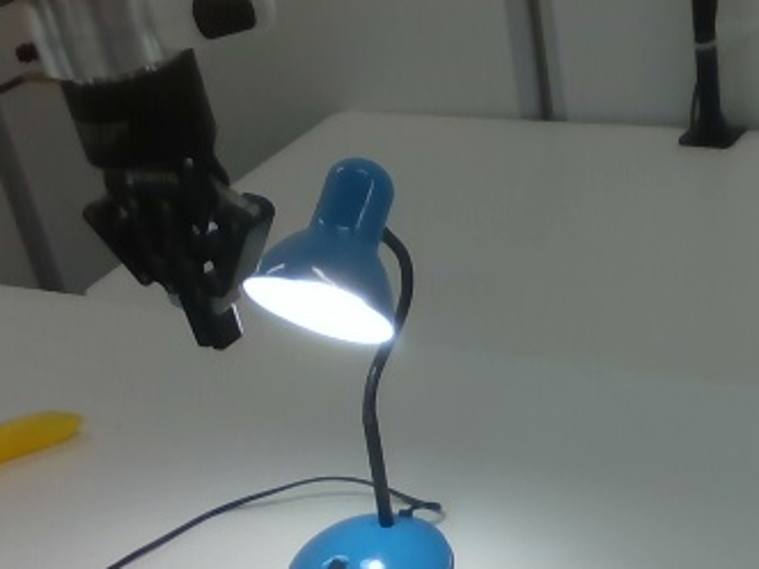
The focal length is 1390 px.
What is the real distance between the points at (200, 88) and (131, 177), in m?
0.07
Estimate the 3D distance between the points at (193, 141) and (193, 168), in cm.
1.6
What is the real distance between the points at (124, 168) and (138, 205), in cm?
3.9
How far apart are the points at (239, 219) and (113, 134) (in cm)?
8.0
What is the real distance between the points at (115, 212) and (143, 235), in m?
0.03
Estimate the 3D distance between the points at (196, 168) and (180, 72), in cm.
5.3
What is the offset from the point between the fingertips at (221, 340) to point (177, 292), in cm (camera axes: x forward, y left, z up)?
-2.4, 2.1, 2.8
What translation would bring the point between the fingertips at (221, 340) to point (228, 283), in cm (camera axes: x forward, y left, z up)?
-5.0, -1.6, 3.1
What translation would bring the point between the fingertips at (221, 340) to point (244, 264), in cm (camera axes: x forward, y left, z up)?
-3.9, -2.3, 4.3
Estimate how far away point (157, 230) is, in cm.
82.2
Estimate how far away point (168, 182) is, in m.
0.80
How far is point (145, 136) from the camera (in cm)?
76.3
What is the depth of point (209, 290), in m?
0.83
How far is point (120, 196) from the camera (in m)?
0.82
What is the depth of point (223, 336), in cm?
85.5
